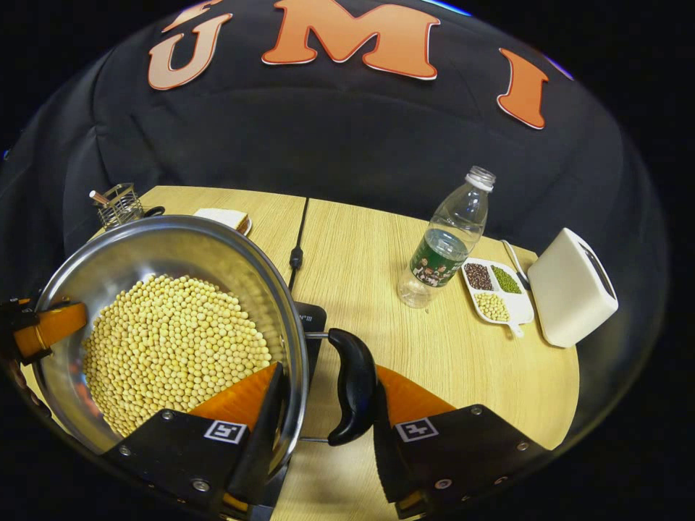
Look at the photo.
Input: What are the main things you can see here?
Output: Pot of beans, plastic bottle, divided dish, wire basket, white box-like item, table
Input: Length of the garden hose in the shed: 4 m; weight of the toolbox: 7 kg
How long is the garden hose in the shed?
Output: 4 m
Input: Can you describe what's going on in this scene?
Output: A metal pot full of pale yellow beans sits at the left of a light wooden table, with orange and black gripper fingers around its rim and handle. A clear plastic bottle, a divided white dish and a white box-like item are on the right side of the table. Behind it all hangs a dark cloth with large orange letters on it.
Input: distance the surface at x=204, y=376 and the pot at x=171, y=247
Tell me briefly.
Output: Straight line: 13.8 centimeters.
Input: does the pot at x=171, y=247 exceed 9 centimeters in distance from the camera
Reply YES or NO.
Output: YES
